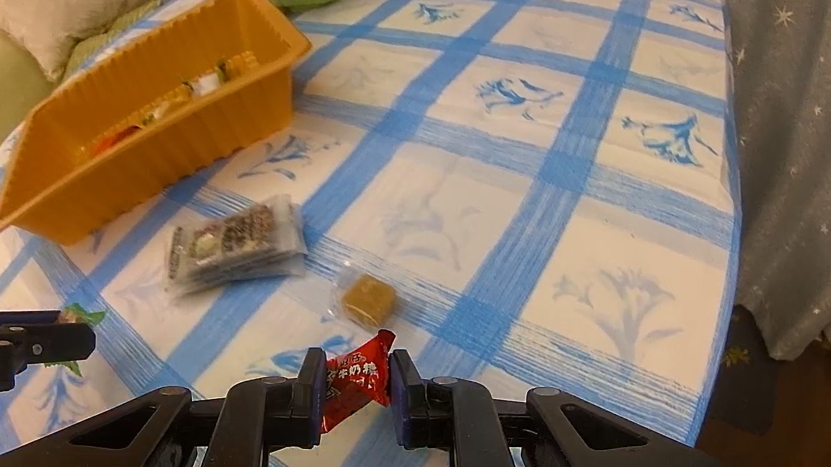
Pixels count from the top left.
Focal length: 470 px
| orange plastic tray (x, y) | (210, 144) |
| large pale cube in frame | false |
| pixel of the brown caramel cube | (371, 301) |
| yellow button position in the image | no yellow button visible |
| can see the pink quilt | false |
